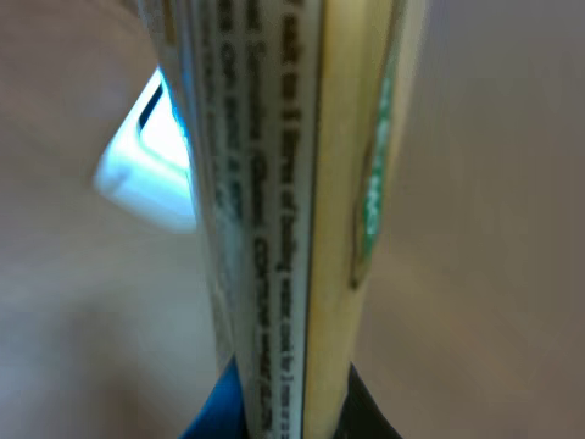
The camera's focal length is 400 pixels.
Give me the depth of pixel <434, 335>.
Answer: about 0.457 meters
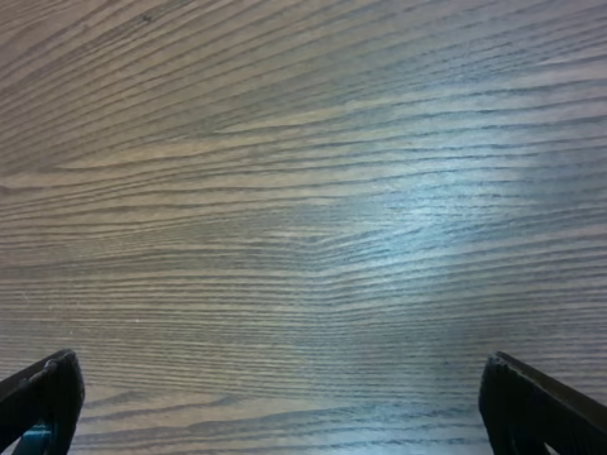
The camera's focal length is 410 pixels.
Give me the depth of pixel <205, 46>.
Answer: about 0.262 meters
